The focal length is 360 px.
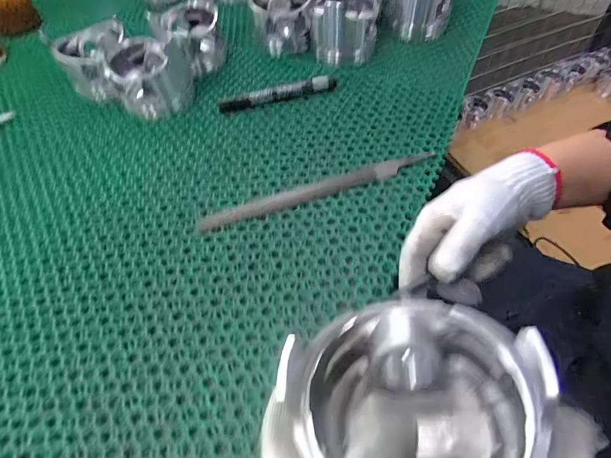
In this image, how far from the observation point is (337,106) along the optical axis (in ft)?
1.386

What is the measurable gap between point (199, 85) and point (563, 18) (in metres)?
1.067

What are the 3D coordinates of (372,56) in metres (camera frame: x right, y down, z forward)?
(0.088, -0.226, 0.471)

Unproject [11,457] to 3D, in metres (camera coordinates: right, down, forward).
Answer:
(-0.196, 0.153, 0.241)

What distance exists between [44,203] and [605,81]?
1393 millimetres

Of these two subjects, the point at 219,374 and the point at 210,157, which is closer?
the point at 219,374

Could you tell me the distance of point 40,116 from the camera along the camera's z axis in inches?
17.34

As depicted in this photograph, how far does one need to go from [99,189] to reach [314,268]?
243 mm

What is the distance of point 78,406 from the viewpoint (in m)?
0.257

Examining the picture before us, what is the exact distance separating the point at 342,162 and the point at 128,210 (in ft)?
0.716

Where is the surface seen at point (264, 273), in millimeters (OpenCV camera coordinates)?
(-35, 38, 309)

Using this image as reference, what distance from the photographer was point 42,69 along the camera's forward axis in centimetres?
51.4

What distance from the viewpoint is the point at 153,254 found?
0.326m

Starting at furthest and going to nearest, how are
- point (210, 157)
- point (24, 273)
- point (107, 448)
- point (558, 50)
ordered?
point (558, 50) > point (210, 157) > point (24, 273) > point (107, 448)

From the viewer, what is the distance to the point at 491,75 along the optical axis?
1026 millimetres

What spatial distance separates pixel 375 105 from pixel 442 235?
206 mm

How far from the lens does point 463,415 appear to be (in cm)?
15.8

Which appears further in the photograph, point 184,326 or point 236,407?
point 184,326

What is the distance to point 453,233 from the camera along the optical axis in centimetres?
27.0

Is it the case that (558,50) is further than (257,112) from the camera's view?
Yes

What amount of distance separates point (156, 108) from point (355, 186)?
257 mm

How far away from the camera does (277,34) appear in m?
0.473

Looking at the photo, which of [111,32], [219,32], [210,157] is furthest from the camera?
[219,32]
